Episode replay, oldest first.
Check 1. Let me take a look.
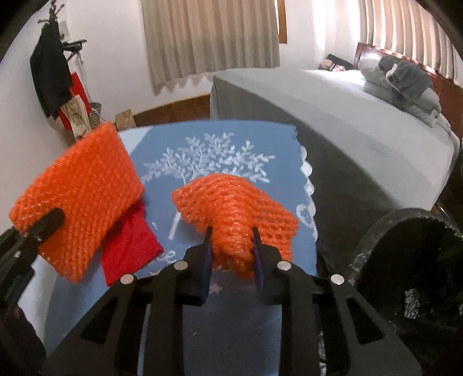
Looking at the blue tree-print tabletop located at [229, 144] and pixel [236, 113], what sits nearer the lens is the blue tree-print tabletop located at [229, 144].
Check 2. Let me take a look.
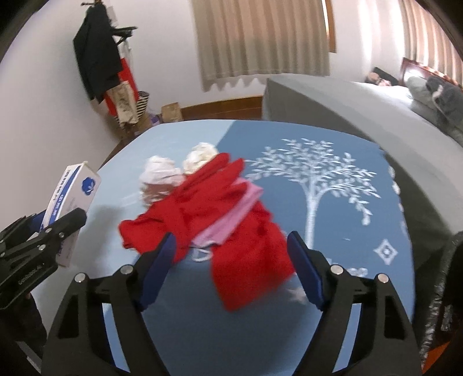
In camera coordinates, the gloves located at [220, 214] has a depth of 6.4in.
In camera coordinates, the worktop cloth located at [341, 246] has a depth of 5.8in.
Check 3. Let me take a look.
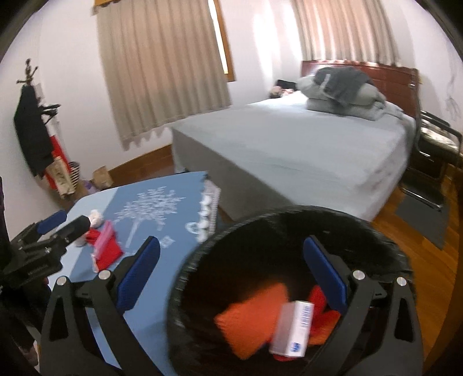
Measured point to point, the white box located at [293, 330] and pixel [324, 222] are 7.6in apart.
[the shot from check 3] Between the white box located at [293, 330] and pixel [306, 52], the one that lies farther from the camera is pixel [306, 52].
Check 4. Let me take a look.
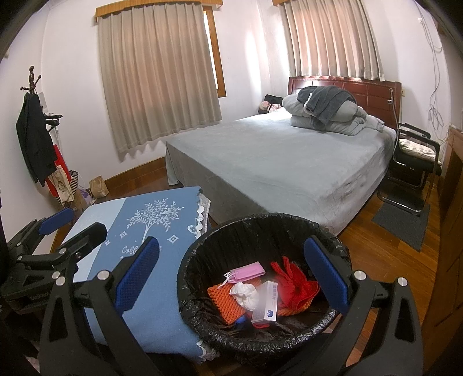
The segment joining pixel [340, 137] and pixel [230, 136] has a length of 35.6in.
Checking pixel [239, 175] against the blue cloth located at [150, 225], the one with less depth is the blue cloth located at [150, 225].
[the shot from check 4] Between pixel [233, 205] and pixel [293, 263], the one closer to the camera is pixel [293, 263].
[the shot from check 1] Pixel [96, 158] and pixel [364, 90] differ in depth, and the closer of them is pixel [96, 158].
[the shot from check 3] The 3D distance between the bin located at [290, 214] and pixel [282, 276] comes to 4.8in.
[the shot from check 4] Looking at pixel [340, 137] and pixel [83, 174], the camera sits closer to pixel [340, 137].
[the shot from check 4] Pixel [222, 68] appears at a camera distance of 88.6in.
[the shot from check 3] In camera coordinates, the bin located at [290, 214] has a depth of 11.6in.
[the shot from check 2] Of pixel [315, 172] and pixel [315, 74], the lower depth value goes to pixel [315, 172].
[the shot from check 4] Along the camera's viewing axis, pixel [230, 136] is 56.5in out.
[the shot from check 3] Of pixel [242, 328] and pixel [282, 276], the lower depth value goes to pixel [242, 328].
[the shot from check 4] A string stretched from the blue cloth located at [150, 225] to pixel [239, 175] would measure 18.1in.
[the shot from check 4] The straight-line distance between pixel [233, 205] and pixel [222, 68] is 94.3in.
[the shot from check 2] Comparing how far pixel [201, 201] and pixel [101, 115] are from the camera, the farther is pixel [101, 115].
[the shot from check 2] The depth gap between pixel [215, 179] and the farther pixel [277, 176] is 2.2in.
